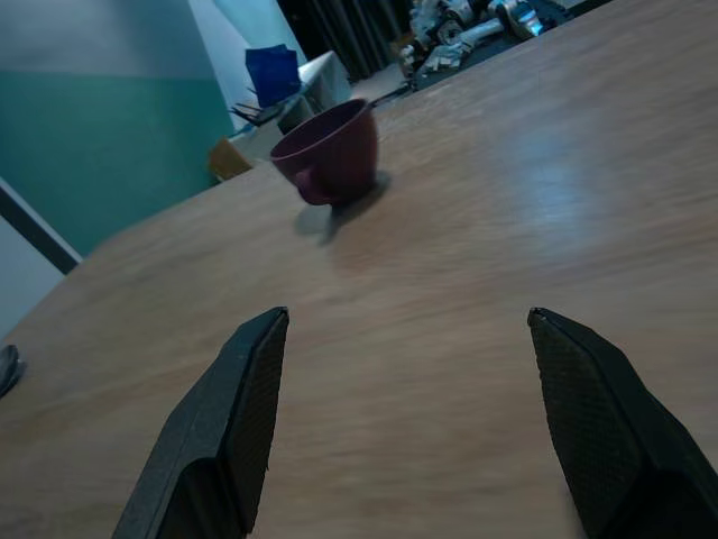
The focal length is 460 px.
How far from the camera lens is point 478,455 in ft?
0.498

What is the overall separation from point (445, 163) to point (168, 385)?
0.838ft

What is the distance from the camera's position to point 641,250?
7.38 inches

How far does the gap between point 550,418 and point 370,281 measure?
179 mm

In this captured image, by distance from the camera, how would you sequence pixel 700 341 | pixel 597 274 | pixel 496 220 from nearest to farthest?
1. pixel 700 341
2. pixel 597 274
3. pixel 496 220

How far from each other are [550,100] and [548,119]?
0.122ft

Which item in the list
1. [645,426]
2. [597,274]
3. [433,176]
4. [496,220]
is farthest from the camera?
[433,176]

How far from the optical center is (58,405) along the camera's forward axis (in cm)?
34.8

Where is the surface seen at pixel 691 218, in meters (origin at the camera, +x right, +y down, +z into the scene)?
(0.137, -0.019, 0.188)

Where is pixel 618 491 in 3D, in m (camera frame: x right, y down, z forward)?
(0.040, 0.035, 0.070)

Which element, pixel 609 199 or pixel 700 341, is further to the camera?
pixel 609 199

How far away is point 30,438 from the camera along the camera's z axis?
0.328 m

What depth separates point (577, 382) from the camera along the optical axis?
83 millimetres

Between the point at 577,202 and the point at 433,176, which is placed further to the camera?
the point at 433,176

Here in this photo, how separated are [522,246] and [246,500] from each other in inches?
7.47

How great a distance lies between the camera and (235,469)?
7.0 cm

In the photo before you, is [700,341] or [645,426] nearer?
[645,426]

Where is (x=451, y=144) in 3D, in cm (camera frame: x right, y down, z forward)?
(7.7, -10.0, 38.4)

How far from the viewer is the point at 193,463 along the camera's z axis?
65 millimetres

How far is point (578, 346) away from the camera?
0.086 m

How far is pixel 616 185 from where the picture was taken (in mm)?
231

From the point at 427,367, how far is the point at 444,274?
6.3 cm

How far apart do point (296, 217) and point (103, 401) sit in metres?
0.216
